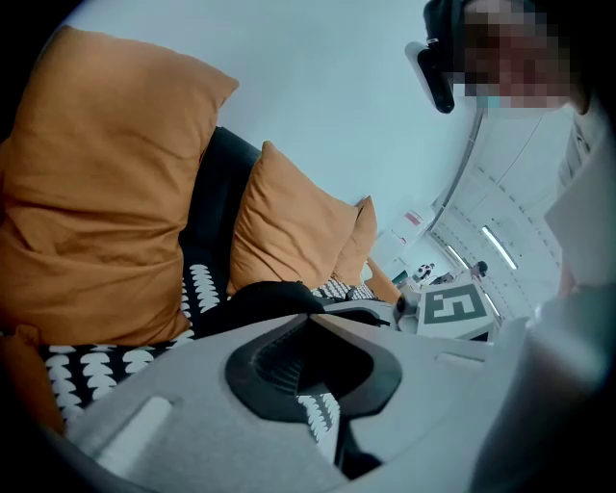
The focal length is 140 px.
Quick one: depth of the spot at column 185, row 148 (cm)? 15.7 cm or so.
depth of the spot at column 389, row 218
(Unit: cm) Looks like 131.6 cm.
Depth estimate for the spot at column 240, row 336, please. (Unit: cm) Approximately 7.2 cm.
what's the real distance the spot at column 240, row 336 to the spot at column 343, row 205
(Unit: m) I'd say 0.538 m.
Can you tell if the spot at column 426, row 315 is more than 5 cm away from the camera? Yes
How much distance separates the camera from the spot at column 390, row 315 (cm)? It's 15.1 cm away.
